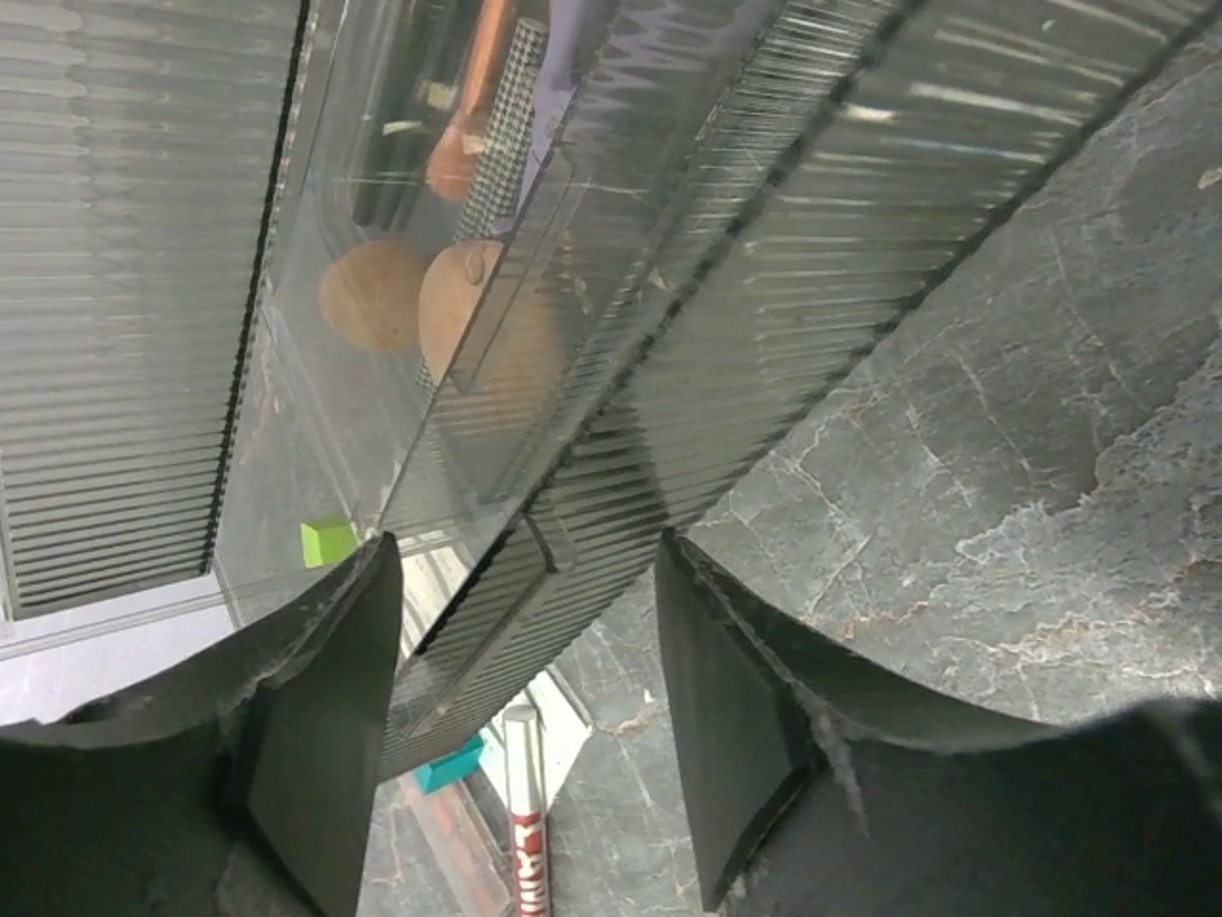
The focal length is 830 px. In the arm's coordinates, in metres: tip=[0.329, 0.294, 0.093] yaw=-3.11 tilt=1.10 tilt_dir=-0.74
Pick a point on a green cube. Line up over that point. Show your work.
Green cube: at (323, 533)
Where the gripper would land: (812, 487)
Error right in the picture ~ -0.276 m
Error up in the picture ~ -0.080 m
Picture right, in the arm's axes = (cos(yaw), sin(yaw)) = (cos(-3.11), sin(-3.11)) = (-1.000, -0.032)
Picture up, in the arm's axes = (-sin(yaw), cos(yaw)) = (0.032, -1.000)
Move = error right * picture right + error up * picture up = -0.276 * (-1.000, -0.032) + (-0.080) * (0.032, -1.000) = (0.273, 0.089) m
New position = tip + move = (0.329, 0.294) + (0.273, 0.089) = (0.602, 0.383) m
Length of the move = sqrt(0.273**2 + 0.089**2) = 0.287 m
Lined up before moving (within 0.02 m)? 0.287 >= 0.02, so no
